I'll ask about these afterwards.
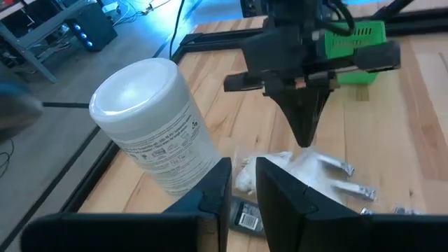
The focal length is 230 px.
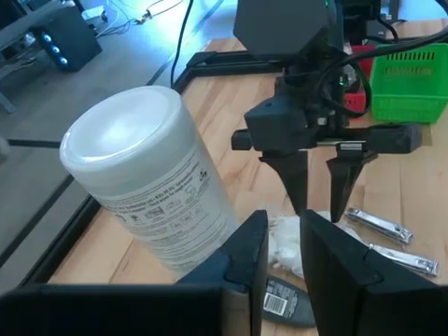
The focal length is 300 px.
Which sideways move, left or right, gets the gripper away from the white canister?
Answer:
Right.
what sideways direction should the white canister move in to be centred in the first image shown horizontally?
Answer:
Right.
